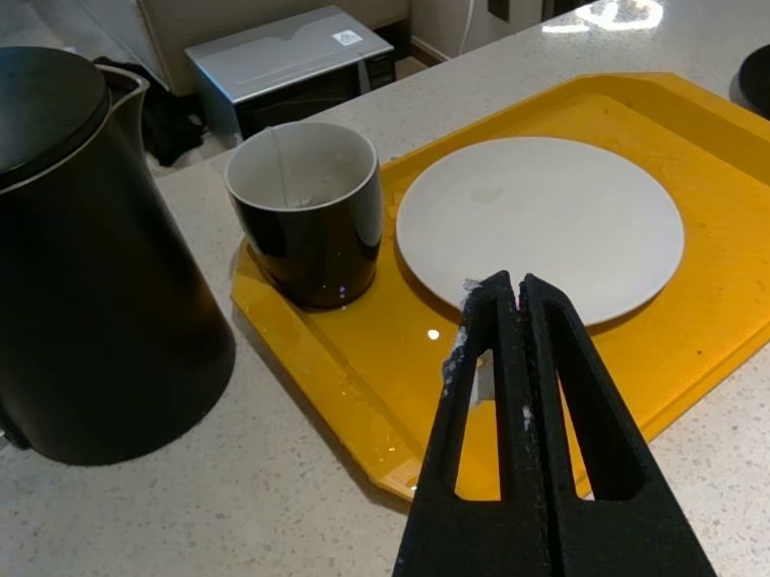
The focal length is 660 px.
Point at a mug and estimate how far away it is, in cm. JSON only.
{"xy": [307, 212], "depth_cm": 36.6}
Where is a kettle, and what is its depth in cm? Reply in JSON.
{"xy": [7, 247], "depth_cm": 26.8}
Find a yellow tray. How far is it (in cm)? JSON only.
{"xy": [759, 216], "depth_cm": 50.4}
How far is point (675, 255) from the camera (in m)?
0.453
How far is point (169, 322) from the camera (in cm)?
34.9
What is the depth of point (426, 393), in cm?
40.0
